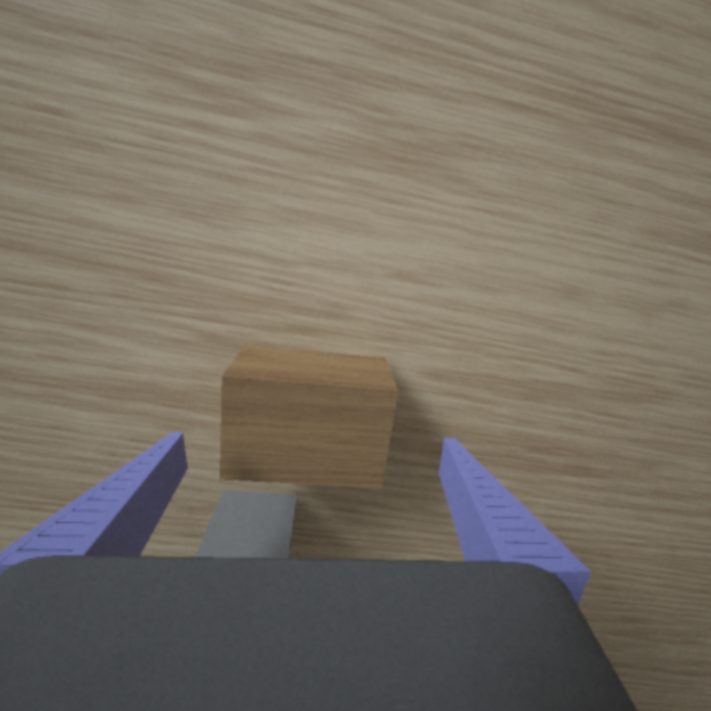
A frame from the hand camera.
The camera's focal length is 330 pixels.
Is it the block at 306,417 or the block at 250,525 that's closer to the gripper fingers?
block at 306,417

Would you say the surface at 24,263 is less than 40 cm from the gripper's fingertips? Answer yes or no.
Yes

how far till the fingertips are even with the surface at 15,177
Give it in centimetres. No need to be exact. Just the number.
5

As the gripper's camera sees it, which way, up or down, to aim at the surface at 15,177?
up

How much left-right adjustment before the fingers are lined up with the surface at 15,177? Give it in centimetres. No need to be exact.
left: 13

